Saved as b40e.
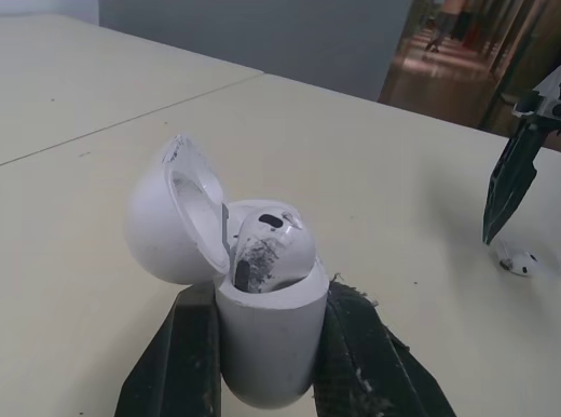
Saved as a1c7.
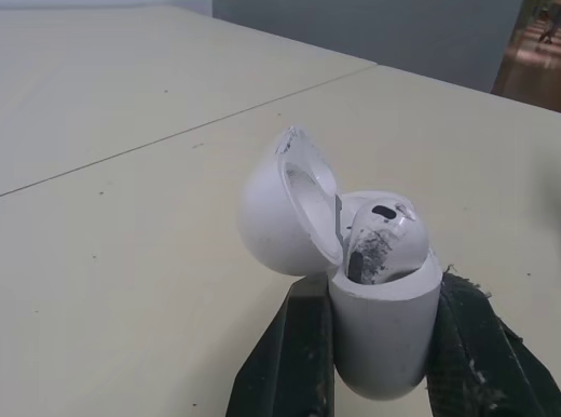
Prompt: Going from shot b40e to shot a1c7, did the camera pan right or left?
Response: left

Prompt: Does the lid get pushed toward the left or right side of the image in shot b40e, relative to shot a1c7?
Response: left

